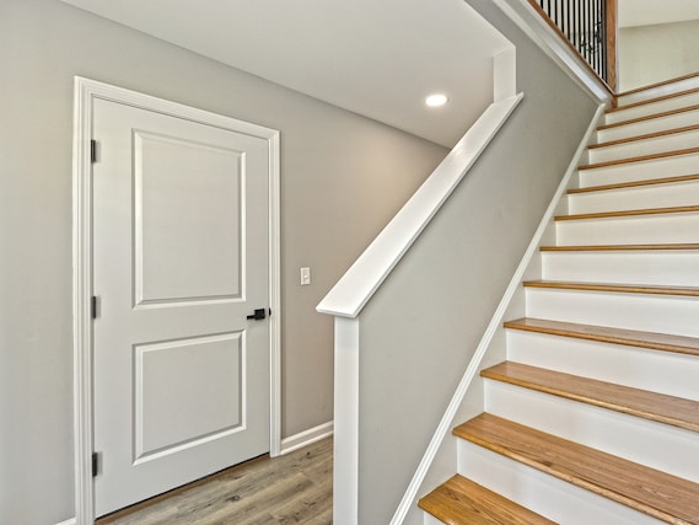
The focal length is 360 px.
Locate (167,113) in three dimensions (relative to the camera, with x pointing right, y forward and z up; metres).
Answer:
(-0.93, 1.83, 0.76)

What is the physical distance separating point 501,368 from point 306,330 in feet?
4.12

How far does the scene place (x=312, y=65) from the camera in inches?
81.2

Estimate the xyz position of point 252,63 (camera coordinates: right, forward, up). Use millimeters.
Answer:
(-548, 2030, 1122)

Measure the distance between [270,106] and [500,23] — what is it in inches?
52.6

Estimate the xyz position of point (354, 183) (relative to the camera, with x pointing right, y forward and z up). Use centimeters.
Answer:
(3, 274, 60)

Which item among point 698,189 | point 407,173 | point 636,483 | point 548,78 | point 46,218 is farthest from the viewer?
point 407,173

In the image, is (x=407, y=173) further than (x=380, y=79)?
Yes

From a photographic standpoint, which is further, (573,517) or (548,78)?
(548,78)

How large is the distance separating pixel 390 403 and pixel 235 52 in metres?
1.90

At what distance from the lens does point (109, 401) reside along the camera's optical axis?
5.50 ft

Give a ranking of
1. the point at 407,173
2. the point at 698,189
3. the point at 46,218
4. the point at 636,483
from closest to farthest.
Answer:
the point at 636,483 < the point at 46,218 < the point at 698,189 < the point at 407,173

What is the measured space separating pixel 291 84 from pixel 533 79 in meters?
1.44

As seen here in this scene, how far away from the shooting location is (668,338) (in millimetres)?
1430

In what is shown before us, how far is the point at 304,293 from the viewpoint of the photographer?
95.6 inches

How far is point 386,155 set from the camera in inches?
118

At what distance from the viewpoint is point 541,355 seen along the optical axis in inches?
65.2

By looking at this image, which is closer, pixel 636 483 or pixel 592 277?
pixel 636 483

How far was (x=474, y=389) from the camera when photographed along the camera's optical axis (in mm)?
1586

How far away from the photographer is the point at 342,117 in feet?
8.62

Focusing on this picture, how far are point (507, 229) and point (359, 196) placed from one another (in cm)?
122

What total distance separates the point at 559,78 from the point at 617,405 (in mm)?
2085

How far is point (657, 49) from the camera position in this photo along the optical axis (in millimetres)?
4450
